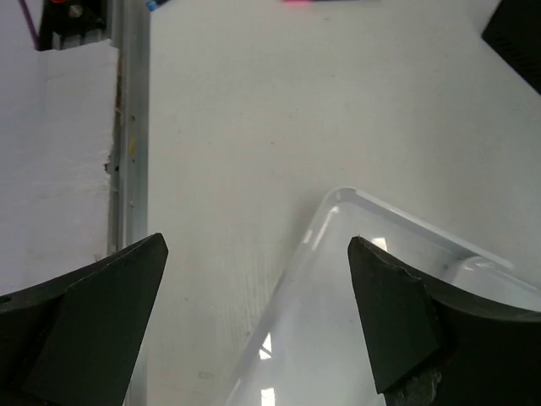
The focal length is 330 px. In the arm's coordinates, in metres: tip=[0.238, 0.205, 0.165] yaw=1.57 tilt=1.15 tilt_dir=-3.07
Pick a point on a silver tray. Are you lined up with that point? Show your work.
Silver tray: at (338, 199)
Where the gripper would land if lowered straight down: (292, 268)
Offset right in the image ≈ 0.041 m
Offset up in the image ≈ 0.054 m
Image right, in the arm's axes = (cos(yaw), sin(yaw)) = (cos(1.57), sin(1.57)) = (0.001, 1.000)
Image up, in the arm's axes = (-sin(yaw), cos(yaw)) = (-1.000, 0.001)
Move = offset right × image right + offset up × image up = 0.041 × (0.001, 1.000) + 0.054 × (-1.000, 0.001) = (-0.054, 0.041) m
Goal = tip + move = (0.238, 0.205) + (-0.054, 0.041) = (0.184, 0.246) m
Distance to move = √((-0.054)² + 0.041²) = 0.068 m
Lined up (within 0.02 m)? 0.068 ≥ 0.02, so no
